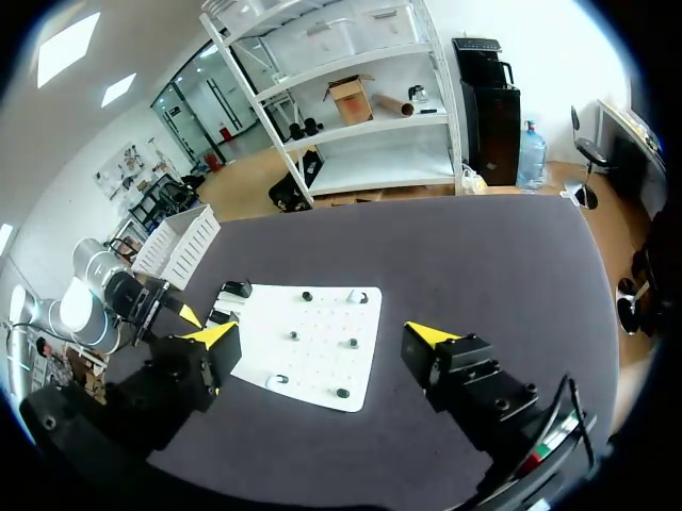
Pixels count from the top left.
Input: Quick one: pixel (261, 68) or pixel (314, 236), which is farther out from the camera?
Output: pixel (261, 68)
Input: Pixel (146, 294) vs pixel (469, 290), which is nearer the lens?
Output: pixel (469, 290)
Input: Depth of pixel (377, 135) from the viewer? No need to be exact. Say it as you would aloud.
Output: one hundred sixty-four centimetres
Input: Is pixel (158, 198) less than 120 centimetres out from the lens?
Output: nope
